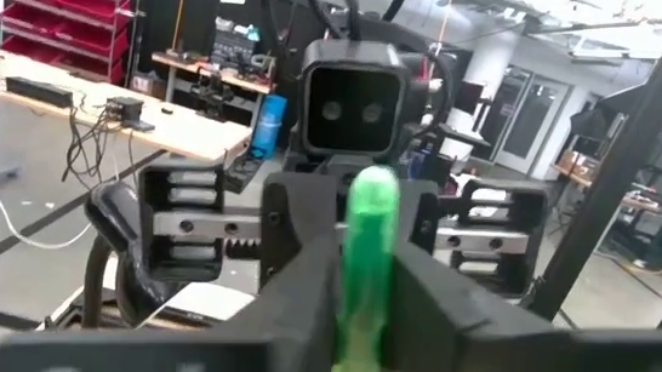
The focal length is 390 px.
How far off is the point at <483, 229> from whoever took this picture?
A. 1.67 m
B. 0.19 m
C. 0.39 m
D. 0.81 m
B
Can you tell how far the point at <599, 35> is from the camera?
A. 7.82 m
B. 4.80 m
B
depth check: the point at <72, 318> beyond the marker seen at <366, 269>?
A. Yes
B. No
A
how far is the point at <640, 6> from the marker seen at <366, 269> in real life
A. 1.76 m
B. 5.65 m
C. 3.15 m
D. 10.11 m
B
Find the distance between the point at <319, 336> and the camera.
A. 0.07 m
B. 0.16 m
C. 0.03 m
A
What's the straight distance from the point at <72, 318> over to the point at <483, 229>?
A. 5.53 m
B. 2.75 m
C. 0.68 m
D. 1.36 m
C
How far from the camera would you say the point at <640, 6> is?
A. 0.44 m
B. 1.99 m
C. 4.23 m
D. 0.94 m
C
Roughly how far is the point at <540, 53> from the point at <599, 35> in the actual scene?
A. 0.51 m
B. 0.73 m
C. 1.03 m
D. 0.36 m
B
